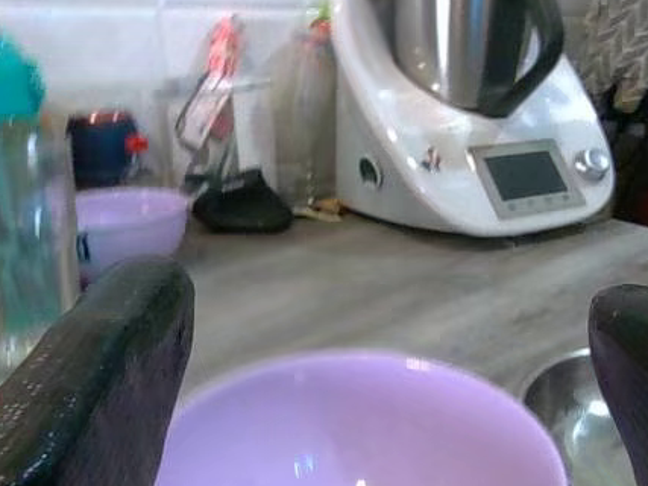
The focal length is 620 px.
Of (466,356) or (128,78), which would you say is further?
(128,78)

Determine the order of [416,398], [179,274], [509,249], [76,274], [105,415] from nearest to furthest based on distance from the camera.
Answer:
[105,415] → [179,274] → [416,398] → [76,274] → [509,249]

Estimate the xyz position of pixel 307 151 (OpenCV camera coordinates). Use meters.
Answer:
(-0.020, -0.117, 0.790)

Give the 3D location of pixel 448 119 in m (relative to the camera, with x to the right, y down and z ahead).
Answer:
(0.133, -0.132, 0.655)

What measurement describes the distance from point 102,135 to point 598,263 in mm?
510

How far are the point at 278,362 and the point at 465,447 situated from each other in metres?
0.089

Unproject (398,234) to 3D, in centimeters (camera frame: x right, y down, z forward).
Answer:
(8.3, -0.9, 67.9)

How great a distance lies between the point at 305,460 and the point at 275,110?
565 millimetres

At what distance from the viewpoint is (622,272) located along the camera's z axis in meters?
0.543

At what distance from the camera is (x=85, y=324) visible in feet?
0.244

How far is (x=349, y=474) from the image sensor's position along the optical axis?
0.269 meters

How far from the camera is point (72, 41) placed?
689mm

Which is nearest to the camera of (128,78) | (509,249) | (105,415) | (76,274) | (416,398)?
(105,415)

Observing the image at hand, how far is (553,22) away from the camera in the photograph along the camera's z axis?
1.967ft

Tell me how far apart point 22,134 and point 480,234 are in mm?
406

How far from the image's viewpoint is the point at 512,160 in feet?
2.144

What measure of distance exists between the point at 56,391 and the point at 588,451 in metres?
0.271

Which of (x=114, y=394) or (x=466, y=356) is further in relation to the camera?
(x=466, y=356)

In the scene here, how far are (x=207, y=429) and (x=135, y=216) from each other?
38.8 cm

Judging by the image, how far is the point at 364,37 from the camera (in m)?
0.680

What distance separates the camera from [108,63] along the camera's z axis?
712mm

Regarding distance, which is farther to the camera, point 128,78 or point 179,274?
point 128,78

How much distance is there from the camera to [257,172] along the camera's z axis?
684 millimetres
